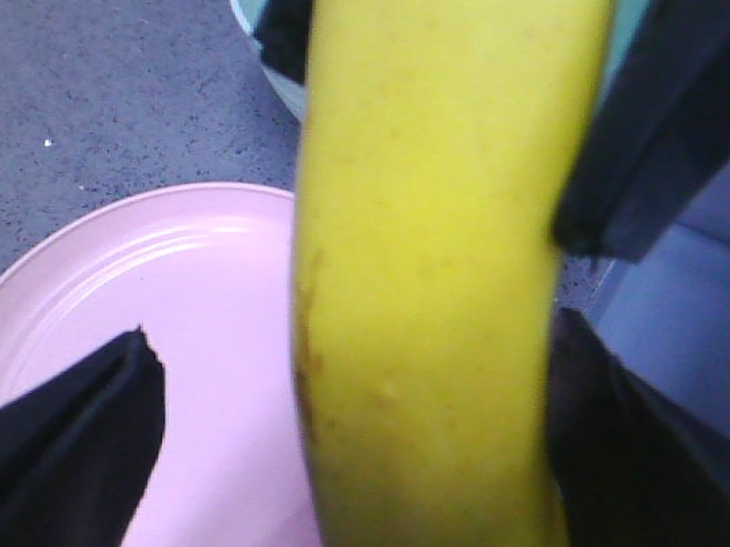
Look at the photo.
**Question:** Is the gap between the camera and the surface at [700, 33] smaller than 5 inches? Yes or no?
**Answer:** yes

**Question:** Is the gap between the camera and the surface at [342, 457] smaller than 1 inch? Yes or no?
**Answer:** no

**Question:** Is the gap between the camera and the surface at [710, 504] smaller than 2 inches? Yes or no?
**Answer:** no

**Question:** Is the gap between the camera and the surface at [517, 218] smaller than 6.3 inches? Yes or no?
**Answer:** yes

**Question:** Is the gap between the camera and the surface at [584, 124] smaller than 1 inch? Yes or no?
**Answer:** no

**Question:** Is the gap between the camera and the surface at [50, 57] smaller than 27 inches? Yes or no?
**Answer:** yes

